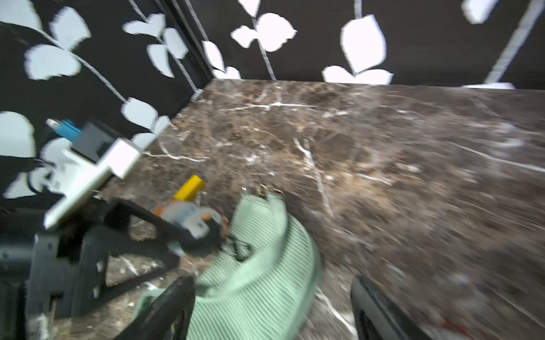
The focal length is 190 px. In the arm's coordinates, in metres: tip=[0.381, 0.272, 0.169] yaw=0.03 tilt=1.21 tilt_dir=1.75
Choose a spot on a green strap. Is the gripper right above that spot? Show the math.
Green strap: pixel (256, 266)
Spot straight below the gripper: (321, 321)
Gap right in the image: about -0.054 m
Gap up in the image: about 0.042 m
Image right, in the arm's axes = (cos(yaw), sin(yaw)) = (cos(0.03), sin(0.03)) = (1.000, 0.030)
Image up, in the arm's axes = (-sin(yaw), cos(yaw)) = (-0.030, 1.000)
Move = gap right * image right + gap up * image up = -0.054 * (1.000, 0.030) + 0.042 * (-0.030, 1.000) = (-0.055, 0.040) m
Target = tip + move = (0.381, 0.272) + (-0.055, 0.040) = (0.326, 0.312) m
Distance to move = sqrt((-0.055)^2 + 0.040^2) = 0.068 m
Lined up (within 0.02 m)? 0.068 >= 0.02, so no
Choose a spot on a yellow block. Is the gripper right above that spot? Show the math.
Yellow block: pixel (196, 184)
Spot straight below the gripper: (321, 321)
Gap right in the image: about -0.209 m
Gap up in the image: about 0.209 m
Image right, in the arm's axes = (cos(yaw), sin(yaw)) = (cos(0.03), sin(0.03)) = (1.000, 0.030)
Image up, in the arm's axes = (-sin(yaw), cos(yaw)) = (-0.030, 1.000)
Move = gap right * image right + gap up * image up = -0.209 * (1.000, 0.030) + 0.209 * (-0.030, 1.000) = (-0.215, 0.203) m
Target = tip + move = (0.381, 0.272) + (-0.215, 0.203) = (0.166, 0.475) m
Distance to move = sqrt((-0.215)^2 + 0.203^2) = 0.296 m
Lined up (within 0.02 m)? 0.296 >= 0.02, so no
